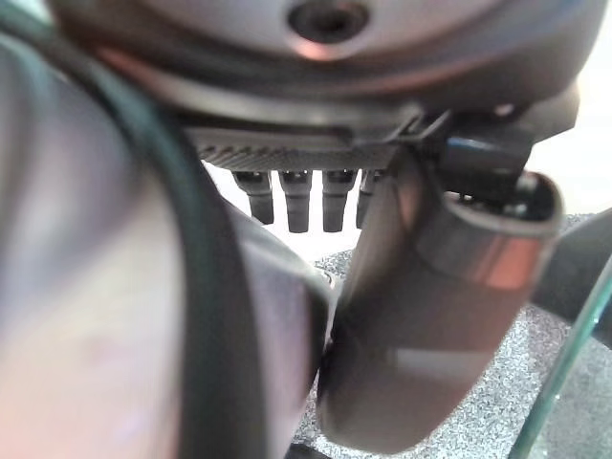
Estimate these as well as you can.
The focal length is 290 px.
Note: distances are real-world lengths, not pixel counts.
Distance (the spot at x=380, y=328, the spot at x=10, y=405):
2.6in
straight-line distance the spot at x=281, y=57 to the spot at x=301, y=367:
3.0in
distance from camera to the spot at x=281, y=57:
1.9in
